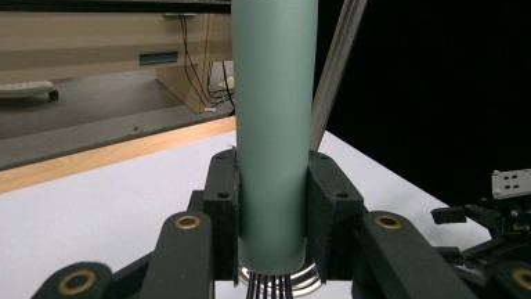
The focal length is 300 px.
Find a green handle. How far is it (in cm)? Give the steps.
Pixel: (274, 122)
Edges: (237, 132), (309, 132)
Size in pixels = 309 - 237 = 72 px
True size ≈ 2.1 cm
Distance = focal length · true size / size in pixels = 300 · 2.1 / 72 = 8.8 cm
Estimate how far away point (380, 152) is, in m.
0.895
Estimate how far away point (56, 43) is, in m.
1.239
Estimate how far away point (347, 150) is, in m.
0.614
